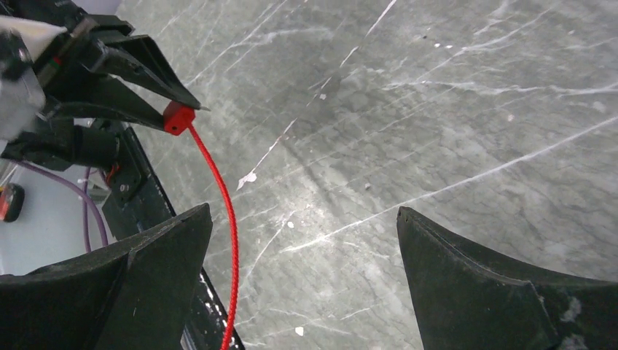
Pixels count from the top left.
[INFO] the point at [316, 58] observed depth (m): 0.356
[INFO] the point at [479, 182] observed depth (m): 0.257
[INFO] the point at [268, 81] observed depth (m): 0.387
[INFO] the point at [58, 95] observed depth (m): 0.232
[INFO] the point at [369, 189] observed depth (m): 0.303
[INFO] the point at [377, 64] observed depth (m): 0.317
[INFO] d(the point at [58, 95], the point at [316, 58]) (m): 0.240
